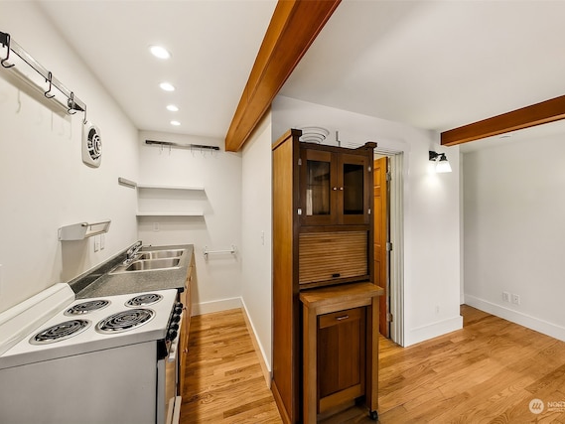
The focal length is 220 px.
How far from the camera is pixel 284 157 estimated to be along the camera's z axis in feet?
5.42

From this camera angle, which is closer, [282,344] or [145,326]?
[145,326]

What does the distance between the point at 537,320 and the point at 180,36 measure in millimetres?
4892

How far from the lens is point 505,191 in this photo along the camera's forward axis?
3.20 metres

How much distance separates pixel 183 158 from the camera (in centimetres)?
324

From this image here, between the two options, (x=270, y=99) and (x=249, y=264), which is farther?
(x=249, y=264)

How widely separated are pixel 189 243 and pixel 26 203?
7.41 ft

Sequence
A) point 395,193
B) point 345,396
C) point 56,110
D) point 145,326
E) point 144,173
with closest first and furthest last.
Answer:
point 145,326 < point 56,110 < point 345,396 < point 395,193 < point 144,173

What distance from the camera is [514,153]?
3112 millimetres

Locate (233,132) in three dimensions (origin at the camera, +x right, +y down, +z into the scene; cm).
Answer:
(-58, -95, 267)

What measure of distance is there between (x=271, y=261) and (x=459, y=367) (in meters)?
2.15

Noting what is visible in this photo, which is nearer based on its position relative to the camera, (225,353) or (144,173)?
(225,353)

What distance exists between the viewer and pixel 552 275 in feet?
9.10

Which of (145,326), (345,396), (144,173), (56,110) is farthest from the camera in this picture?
(144,173)

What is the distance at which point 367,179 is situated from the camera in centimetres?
179

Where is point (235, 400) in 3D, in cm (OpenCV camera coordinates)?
(-38, 153, 180)

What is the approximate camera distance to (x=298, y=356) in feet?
5.22

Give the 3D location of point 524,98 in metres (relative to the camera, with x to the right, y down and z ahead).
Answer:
(2.20, -1.03, 1.99)

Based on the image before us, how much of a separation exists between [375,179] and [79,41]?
119 inches

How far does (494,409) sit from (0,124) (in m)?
3.51

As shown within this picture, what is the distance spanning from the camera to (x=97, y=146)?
1.77 metres

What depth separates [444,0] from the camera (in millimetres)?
1087

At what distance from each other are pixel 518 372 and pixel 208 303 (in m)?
3.59
